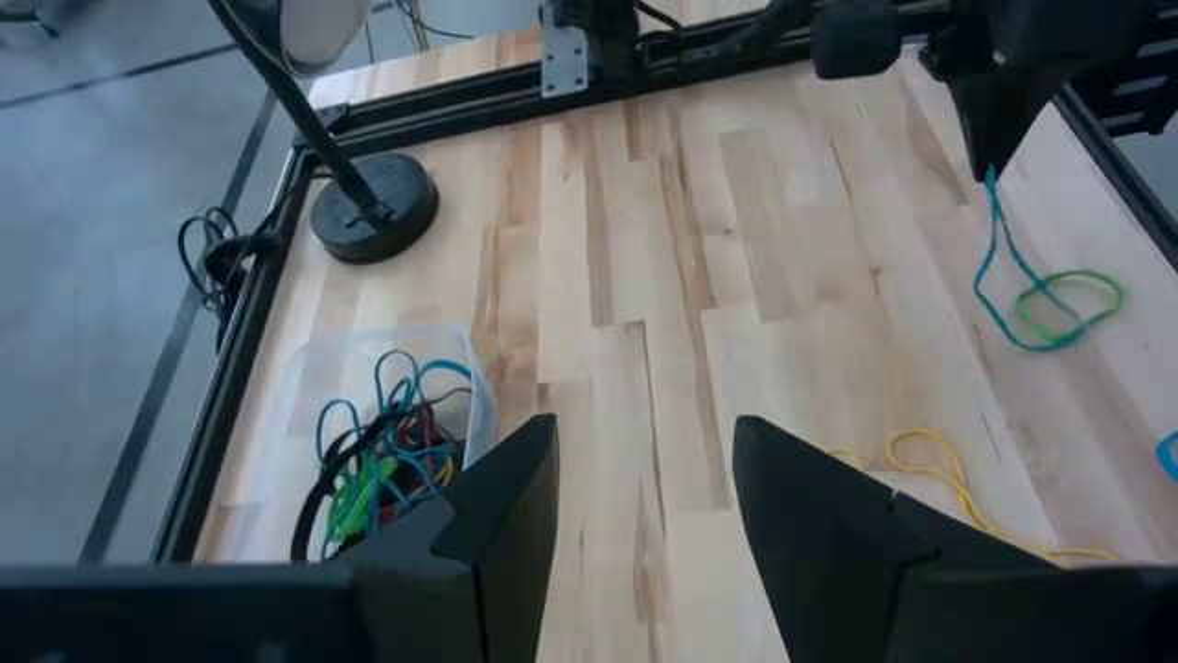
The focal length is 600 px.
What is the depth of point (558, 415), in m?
0.445
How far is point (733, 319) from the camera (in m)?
0.455
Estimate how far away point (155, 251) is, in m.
2.098
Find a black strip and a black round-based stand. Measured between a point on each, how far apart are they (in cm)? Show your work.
Black strip: pixel (120, 485), depth ≈ 159.9 cm
Black round-based stand: pixel (365, 238), depth ≈ 56.0 cm
Gap across the image ≈ 117.8 cm
Depth gap = 159.9 - 56.0 = 103.9 cm
Total distance = √(gap across the image² + depth gap²) = √(117.8² + 103.9²) = 157.1 cm
